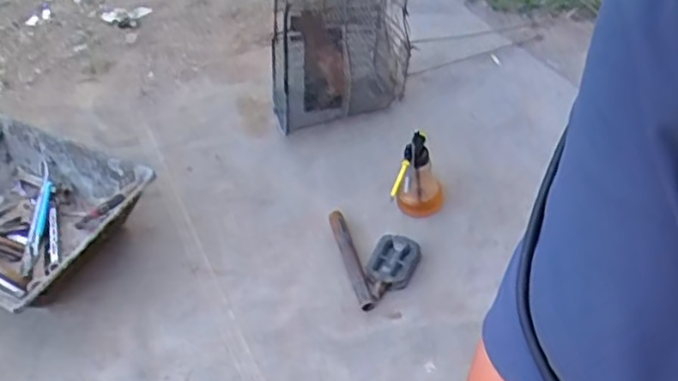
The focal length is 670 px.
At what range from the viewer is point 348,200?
119.1cm

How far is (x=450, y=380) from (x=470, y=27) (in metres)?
0.76

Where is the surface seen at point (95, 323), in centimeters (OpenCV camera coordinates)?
(-39.0, 21.4, 106.7)

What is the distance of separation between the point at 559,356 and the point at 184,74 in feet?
4.33

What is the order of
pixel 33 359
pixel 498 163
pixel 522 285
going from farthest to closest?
pixel 498 163 > pixel 33 359 > pixel 522 285

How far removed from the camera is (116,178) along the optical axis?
1135 millimetres

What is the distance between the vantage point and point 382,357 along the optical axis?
954mm

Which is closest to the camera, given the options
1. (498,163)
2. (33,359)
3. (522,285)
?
(522,285)

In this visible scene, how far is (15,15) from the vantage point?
182.8 cm

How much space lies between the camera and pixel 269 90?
4.321 feet

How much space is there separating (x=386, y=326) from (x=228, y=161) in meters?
0.47

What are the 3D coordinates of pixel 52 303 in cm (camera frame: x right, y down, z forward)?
(-46.9, 18.5, 109.1)

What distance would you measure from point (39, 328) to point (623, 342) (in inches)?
39.97

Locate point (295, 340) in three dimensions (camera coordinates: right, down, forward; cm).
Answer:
(-6.4, 22.2, 98.7)

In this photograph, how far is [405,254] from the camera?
105.1 centimetres

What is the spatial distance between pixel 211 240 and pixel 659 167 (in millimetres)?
973

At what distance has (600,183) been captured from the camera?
0.794 ft

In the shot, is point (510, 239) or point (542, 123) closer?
point (510, 239)

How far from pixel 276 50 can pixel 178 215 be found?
13.78 inches

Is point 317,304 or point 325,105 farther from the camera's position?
point 325,105

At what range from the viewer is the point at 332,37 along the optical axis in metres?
1.16

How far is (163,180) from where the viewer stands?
1244 millimetres

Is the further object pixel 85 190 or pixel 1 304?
pixel 85 190
